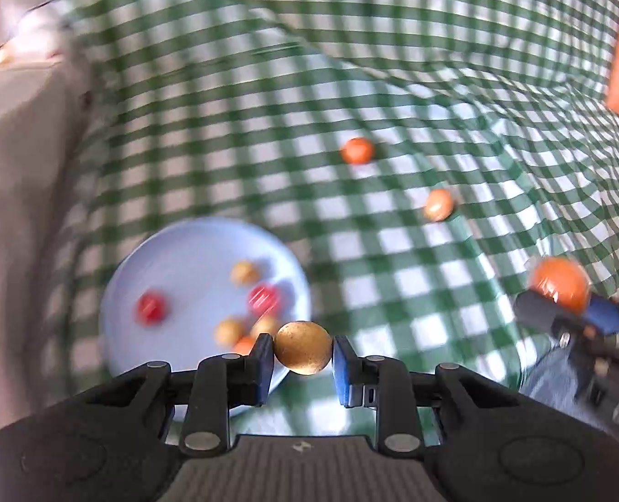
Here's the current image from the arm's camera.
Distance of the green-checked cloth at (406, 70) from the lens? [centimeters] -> 55.0 cm
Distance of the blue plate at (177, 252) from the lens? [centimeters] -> 33.6 cm
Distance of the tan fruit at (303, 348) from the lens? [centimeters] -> 13.2 cm
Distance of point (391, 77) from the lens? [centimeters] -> 51.3 cm
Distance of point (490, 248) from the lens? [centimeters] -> 39.1 cm
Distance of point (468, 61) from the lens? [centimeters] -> 59.1 cm
